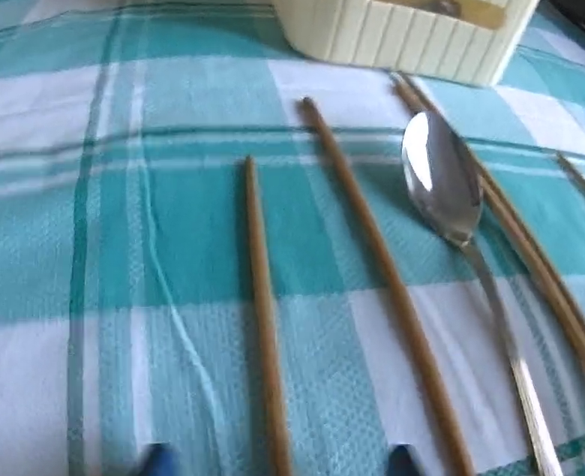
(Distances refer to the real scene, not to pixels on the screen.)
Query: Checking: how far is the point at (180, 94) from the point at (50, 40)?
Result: 127 mm
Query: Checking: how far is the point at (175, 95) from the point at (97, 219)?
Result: 94 mm
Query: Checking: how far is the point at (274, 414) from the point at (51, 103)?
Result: 200 mm
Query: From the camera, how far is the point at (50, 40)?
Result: 271 mm
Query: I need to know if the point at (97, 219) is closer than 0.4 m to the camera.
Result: Yes
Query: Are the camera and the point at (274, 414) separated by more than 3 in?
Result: Yes
